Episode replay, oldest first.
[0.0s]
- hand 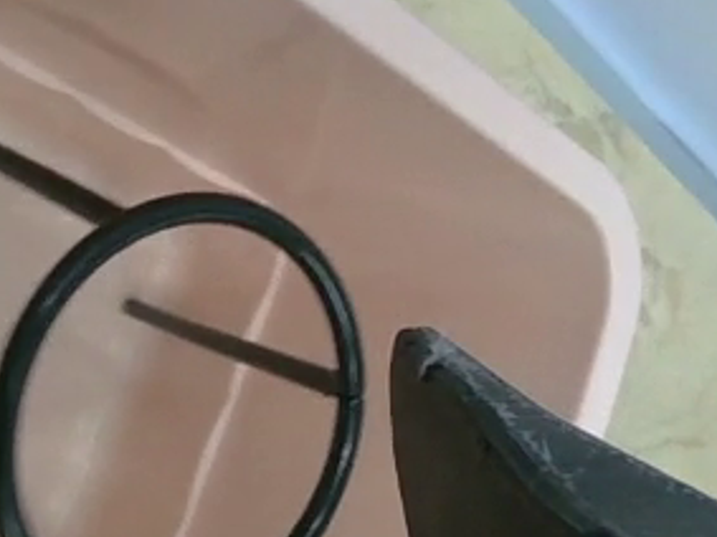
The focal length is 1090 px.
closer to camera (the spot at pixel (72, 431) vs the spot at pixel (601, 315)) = The spot at pixel (601, 315)
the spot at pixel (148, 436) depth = 338 millimetres
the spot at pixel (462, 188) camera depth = 246 millimetres
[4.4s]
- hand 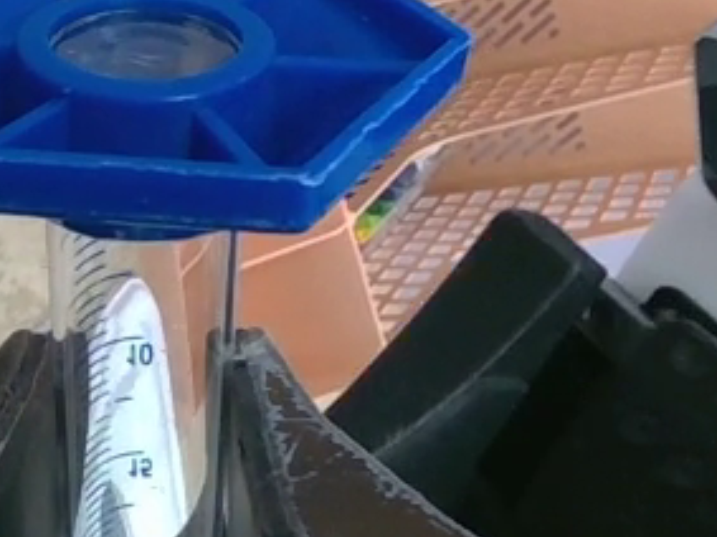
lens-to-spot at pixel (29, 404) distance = 109 millimetres
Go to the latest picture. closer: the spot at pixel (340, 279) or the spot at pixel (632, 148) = The spot at pixel (340, 279)
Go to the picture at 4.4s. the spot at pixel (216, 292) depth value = 119 millimetres
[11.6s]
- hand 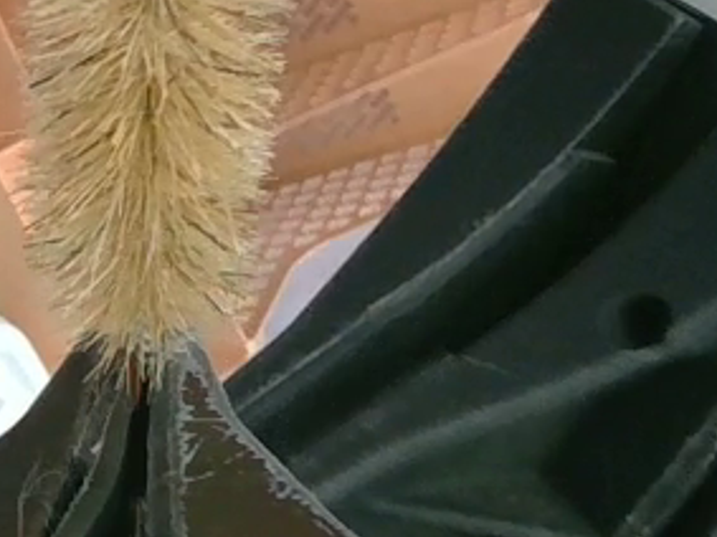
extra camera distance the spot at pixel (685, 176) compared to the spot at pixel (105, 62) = 65 millimetres
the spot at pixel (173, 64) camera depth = 105 millimetres
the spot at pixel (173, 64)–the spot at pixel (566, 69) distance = 93 millimetres
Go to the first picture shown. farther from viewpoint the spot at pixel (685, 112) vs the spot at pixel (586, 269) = The spot at pixel (685, 112)
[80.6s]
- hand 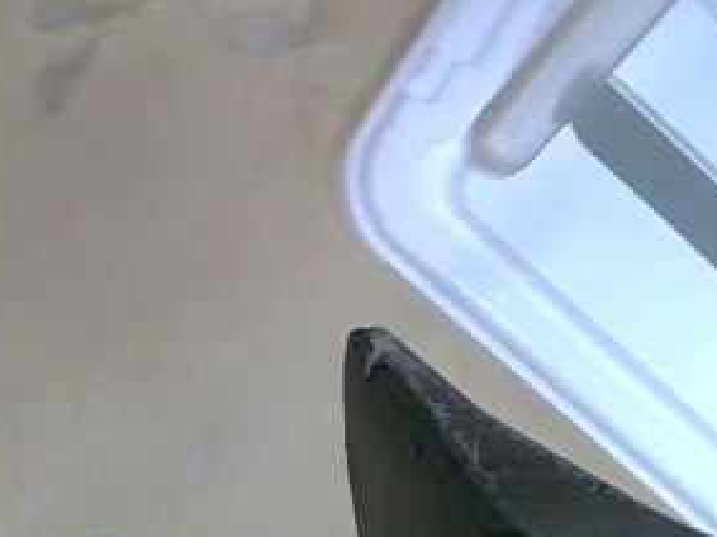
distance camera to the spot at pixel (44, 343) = 336 millimetres
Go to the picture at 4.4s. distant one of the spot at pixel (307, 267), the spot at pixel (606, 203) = The spot at pixel (606, 203)
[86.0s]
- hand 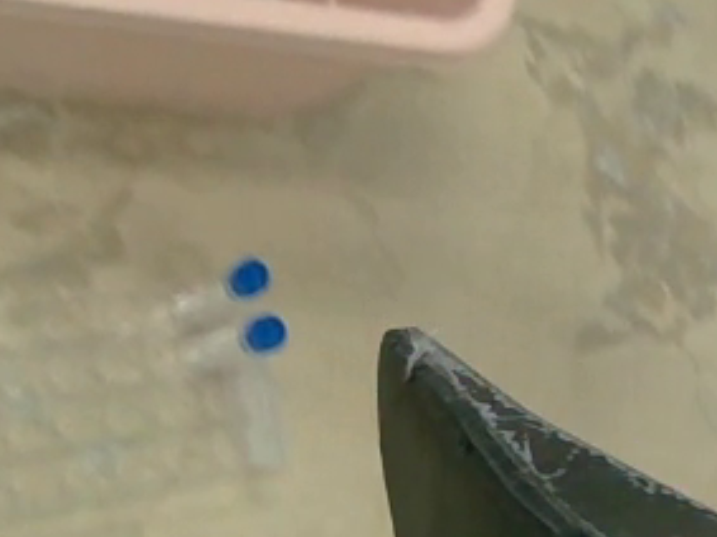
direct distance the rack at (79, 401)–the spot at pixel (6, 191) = 89 millimetres
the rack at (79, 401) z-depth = 422 millimetres
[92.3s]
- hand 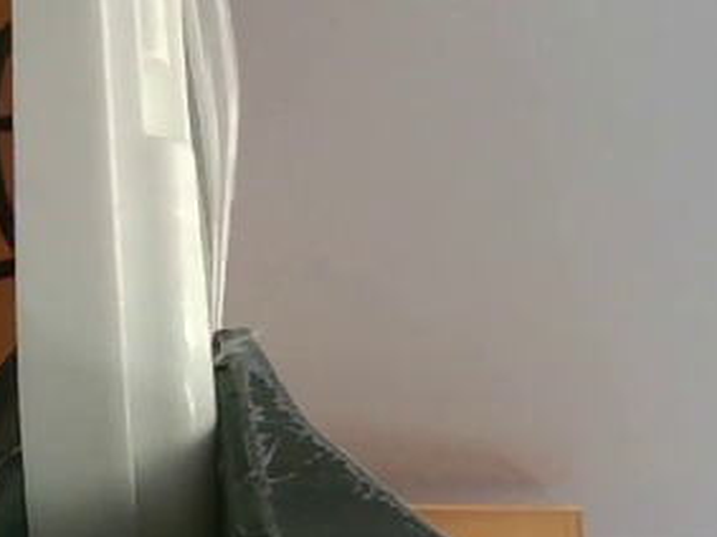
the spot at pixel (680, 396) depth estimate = 862 millimetres
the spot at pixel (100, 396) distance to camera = 95 millimetres
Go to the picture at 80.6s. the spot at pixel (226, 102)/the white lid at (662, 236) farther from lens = The white lid at (662, 236)
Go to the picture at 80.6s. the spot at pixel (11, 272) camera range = 333 millimetres
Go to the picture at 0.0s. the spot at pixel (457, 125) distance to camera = 217 millimetres
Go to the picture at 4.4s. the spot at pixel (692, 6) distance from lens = 688 millimetres
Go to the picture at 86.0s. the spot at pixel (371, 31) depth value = 346 millimetres
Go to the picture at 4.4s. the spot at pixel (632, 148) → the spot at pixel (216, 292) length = 657 millimetres
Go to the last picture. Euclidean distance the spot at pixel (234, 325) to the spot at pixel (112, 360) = 739 millimetres
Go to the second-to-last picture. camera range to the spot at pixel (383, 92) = 515 millimetres
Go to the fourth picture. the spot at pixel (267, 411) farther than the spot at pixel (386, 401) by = 253 millimetres
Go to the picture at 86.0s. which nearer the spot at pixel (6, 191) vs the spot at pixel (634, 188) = The spot at pixel (6, 191)
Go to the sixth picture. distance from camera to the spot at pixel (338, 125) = 640 millimetres
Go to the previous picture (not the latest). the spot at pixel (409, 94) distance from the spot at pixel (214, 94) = 122 millimetres
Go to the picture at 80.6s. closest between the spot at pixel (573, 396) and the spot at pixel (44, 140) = The spot at pixel (44, 140)
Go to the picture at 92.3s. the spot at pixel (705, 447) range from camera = 923 millimetres
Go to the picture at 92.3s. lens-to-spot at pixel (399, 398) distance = 904 millimetres
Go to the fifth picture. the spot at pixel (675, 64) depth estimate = 604 millimetres
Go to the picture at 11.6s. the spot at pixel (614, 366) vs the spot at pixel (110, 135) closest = The spot at pixel (110, 135)
